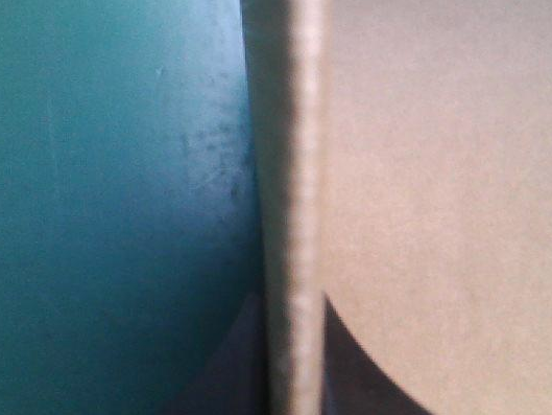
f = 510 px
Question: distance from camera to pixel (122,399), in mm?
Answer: 185 millimetres

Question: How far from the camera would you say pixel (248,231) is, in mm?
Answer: 187 millimetres

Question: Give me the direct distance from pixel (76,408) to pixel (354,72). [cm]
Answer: 15.1 centimetres

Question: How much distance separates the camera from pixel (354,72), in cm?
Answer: 17.7 centimetres

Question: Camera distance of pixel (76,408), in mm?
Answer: 183 millimetres

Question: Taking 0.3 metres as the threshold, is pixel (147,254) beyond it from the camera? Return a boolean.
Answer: false

